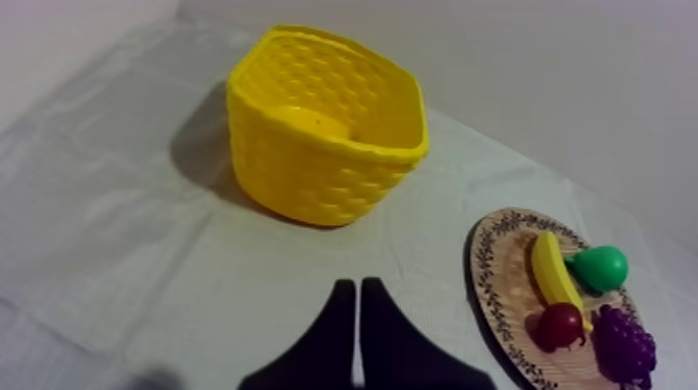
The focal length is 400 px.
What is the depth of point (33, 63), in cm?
37.1
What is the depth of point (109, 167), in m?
0.36
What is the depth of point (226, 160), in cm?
43.5
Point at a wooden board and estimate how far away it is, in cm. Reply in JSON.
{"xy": [563, 368], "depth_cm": 36.4}
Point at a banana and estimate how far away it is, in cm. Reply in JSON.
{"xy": [551, 274], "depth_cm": 43.6}
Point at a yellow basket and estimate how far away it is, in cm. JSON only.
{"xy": [330, 140], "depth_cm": 31.4}
